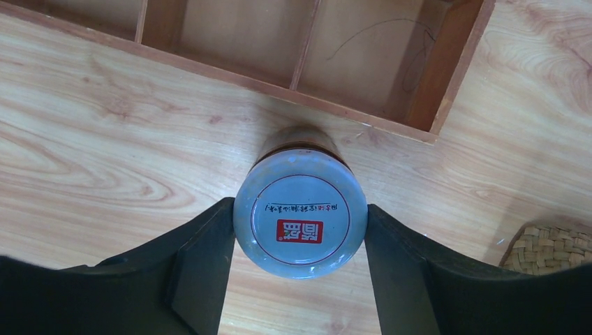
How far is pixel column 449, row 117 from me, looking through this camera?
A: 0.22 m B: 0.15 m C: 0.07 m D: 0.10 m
A
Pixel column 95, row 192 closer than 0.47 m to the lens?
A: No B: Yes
B
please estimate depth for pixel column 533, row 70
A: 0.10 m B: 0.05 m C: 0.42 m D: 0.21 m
D
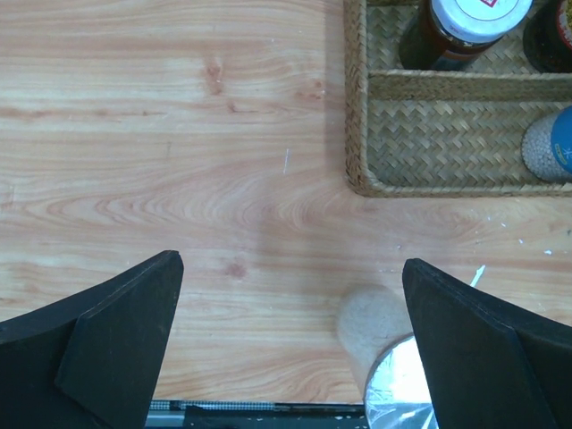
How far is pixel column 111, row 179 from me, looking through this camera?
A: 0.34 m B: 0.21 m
A
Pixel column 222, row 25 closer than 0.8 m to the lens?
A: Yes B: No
A
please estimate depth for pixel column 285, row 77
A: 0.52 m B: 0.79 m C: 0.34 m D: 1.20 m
C
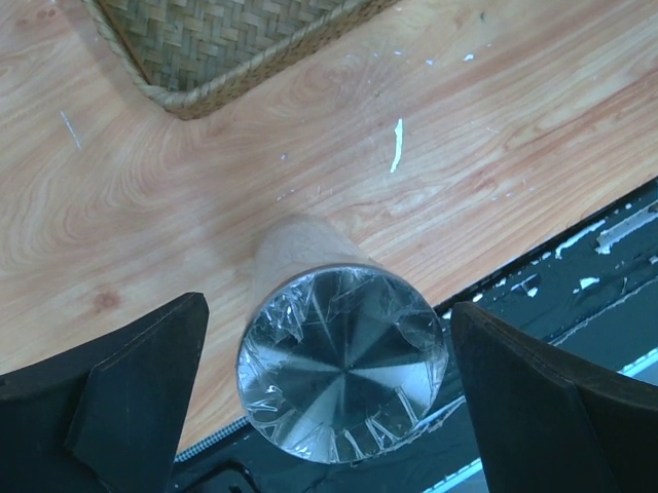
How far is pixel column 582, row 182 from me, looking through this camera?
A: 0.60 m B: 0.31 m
B
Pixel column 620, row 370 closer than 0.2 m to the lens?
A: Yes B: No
B
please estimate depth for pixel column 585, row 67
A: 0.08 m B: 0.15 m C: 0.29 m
C
